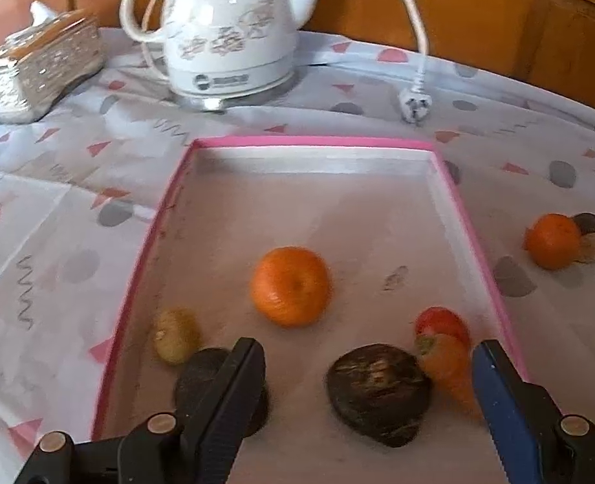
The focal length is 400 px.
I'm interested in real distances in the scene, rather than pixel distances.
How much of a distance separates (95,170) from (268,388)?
255mm

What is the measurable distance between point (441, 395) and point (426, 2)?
1.446 feet

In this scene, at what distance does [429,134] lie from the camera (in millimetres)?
348

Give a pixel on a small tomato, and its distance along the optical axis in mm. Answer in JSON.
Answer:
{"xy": [440, 325], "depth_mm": 176}

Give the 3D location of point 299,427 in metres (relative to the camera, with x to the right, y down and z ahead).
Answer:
(-0.001, 0.084, 0.168)

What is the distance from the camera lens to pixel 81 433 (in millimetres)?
163

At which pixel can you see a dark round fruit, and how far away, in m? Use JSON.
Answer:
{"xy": [378, 395], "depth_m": 0.154}

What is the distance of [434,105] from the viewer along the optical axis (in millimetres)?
398

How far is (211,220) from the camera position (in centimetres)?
26.4

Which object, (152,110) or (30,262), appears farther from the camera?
(152,110)

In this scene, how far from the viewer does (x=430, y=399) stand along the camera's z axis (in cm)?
15.9

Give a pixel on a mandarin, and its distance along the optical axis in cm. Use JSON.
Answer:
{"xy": [291, 286], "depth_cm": 18.8}

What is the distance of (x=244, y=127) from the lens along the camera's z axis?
1.154 feet

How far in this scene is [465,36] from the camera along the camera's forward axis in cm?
41.4

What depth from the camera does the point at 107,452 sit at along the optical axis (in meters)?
0.072

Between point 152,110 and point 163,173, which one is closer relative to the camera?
point 163,173

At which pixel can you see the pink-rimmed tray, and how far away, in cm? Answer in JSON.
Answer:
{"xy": [219, 241], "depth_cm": 25.2}

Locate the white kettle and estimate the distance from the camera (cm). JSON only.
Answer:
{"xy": [231, 34], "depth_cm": 33.5}

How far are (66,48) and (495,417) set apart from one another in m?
0.578

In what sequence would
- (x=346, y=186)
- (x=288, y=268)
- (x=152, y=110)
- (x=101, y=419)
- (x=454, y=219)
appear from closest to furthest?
(x=101, y=419)
(x=288, y=268)
(x=454, y=219)
(x=346, y=186)
(x=152, y=110)

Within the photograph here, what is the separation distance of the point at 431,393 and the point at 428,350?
0.069 ft

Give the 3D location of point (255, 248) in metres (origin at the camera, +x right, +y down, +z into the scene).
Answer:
(-0.026, 0.004, 0.248)
